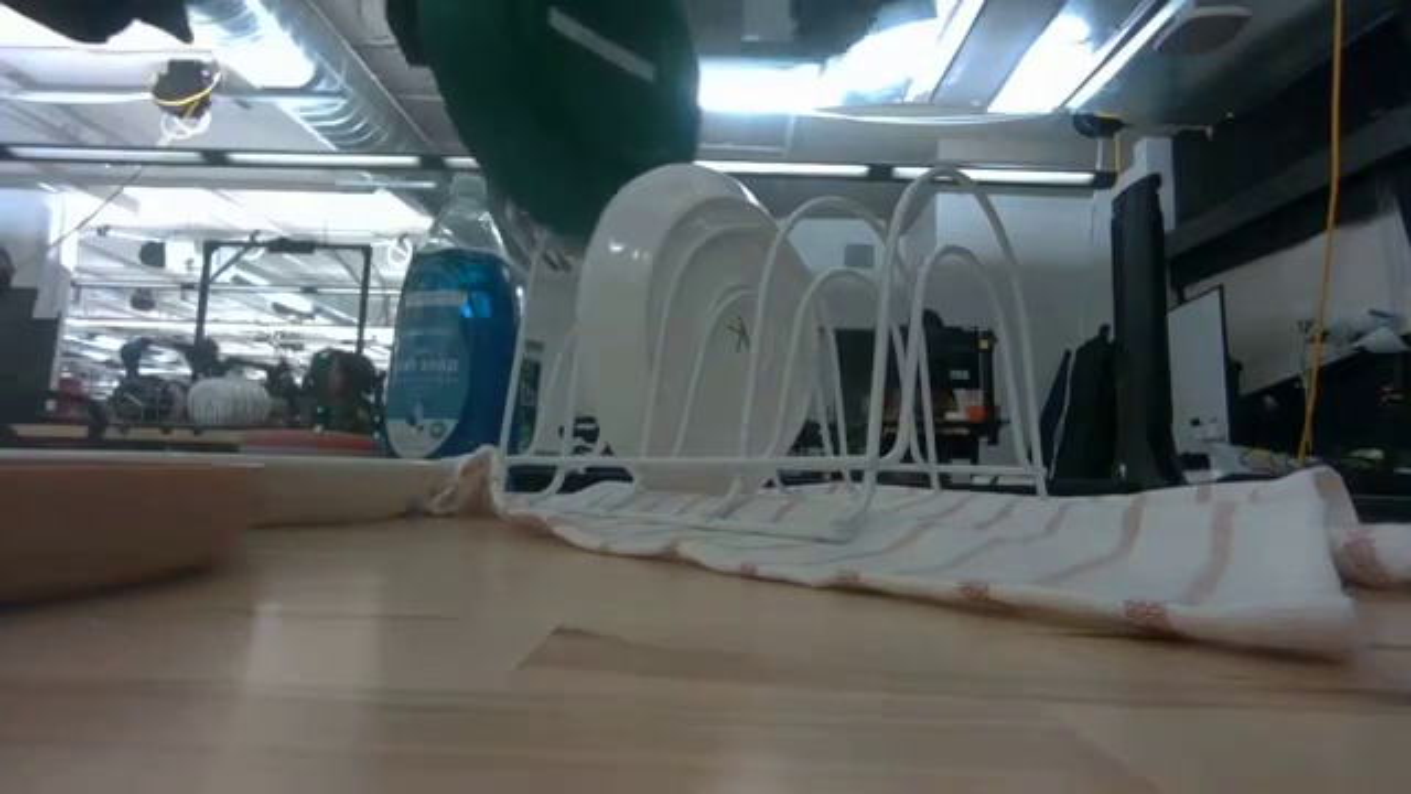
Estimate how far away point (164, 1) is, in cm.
40.2
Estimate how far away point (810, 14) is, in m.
0.46
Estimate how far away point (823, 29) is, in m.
0.46
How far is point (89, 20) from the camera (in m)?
0.41
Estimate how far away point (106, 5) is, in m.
0.41
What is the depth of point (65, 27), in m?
0.42
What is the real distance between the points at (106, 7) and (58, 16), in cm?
2.4
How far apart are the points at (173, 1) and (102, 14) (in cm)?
4.2
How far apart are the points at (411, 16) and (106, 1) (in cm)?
16.2
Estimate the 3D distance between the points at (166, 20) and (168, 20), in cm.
0.1
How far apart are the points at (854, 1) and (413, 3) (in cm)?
28.9
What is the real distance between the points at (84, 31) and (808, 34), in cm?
42.9
